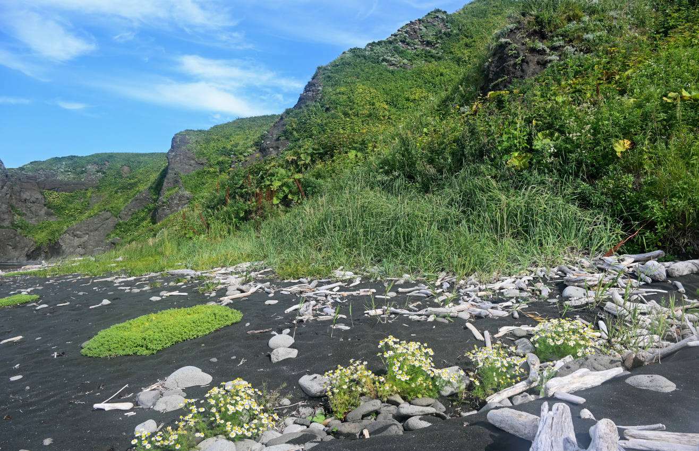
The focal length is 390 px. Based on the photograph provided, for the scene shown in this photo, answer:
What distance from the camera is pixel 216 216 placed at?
13680 mm

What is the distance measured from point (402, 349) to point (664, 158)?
5705 mm

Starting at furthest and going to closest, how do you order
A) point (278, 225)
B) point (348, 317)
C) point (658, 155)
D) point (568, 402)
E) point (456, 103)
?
point (456, 103) → point (278, 225) → point (658, 155) → point (348, 317) → point (568, 402)

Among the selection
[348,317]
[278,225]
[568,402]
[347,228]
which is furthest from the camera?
[278,225]

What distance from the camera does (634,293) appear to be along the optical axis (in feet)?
15.6

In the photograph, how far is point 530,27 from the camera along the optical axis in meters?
12.4

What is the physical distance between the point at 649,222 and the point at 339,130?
12.3 meters

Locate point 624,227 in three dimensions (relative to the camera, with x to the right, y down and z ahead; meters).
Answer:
(4.56, 0.04, 6.38)

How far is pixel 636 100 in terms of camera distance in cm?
700

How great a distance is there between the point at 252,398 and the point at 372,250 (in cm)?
463

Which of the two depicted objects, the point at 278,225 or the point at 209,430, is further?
the point at 278,225

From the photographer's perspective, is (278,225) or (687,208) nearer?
(687,208)

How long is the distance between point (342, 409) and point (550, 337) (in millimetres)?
2012

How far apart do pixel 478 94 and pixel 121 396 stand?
1245 cm

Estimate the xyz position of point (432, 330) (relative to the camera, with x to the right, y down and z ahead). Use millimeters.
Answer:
(941, 1194, 4363)

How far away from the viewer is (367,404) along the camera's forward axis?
3029 millimetres

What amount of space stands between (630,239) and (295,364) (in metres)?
5.61

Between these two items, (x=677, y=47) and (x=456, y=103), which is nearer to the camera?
(x=677, y=47)

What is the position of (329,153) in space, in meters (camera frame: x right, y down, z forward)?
(-0.73, -2.62, 14.03)

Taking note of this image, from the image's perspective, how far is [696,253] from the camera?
18.1 feet

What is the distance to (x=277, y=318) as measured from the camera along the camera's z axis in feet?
17.3

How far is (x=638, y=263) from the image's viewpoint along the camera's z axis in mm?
5625

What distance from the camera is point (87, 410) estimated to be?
3389mm
